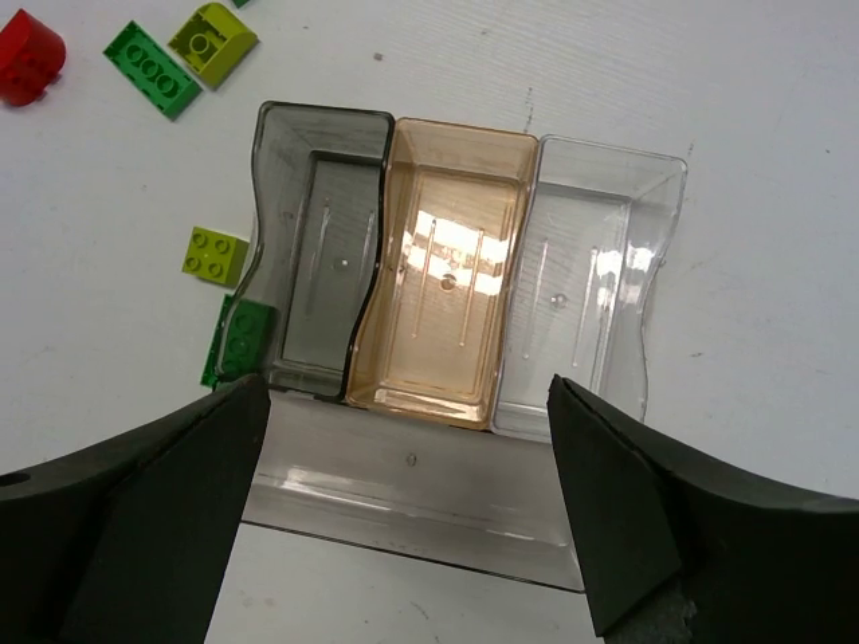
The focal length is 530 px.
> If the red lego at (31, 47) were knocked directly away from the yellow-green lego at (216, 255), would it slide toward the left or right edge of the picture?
left
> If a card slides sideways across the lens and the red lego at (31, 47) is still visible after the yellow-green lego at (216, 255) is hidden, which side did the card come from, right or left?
right
